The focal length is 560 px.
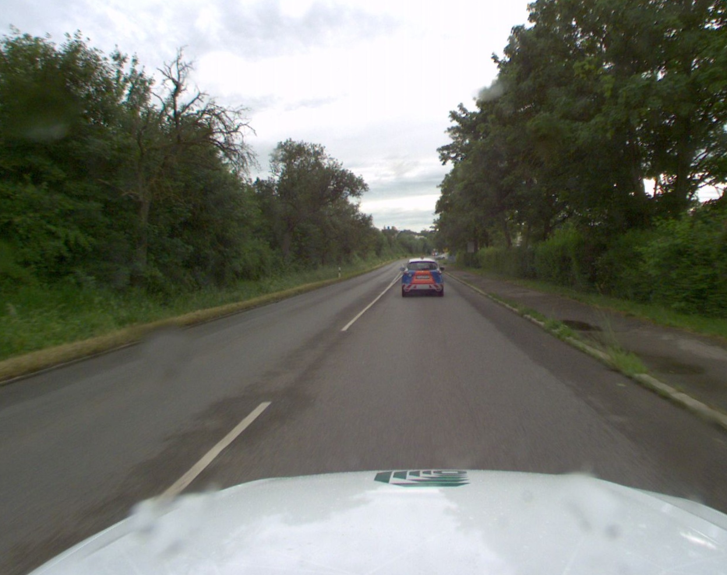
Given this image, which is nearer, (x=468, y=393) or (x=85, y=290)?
(x=468, y=393)

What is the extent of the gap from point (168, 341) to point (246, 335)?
1.57m

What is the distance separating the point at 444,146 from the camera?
4319cm

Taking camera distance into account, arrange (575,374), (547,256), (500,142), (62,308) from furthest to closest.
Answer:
(547,256)
(500,142)
(62,308)
(575,374)

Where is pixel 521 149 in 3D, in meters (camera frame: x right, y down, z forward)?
(5.95, -5.11, 20.46)

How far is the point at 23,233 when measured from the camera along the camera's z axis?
682 inches

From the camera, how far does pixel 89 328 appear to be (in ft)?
46.9

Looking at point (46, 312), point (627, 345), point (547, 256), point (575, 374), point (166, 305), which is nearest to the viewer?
point (575, 374)

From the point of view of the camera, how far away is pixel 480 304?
18023 millimetres

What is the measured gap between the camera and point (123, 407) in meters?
6.54

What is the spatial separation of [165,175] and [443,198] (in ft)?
156

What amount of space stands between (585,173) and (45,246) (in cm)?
1698

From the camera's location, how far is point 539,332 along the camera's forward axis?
36.0 feet

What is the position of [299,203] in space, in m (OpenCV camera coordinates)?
(-5.09, -6.97, 47.28)

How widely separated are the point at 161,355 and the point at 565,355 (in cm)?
691

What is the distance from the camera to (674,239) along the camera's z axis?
12275 millimetres

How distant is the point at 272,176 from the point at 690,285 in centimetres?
3893

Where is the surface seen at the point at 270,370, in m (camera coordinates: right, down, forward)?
(-1.25, 1.12, 8.07)

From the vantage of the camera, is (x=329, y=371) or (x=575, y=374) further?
(x=329, y=371)

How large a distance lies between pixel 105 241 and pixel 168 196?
291cm

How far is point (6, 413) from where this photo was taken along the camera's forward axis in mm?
6770

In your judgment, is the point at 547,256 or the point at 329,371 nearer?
the point at 329,371

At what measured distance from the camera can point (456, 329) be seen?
11.8 meters
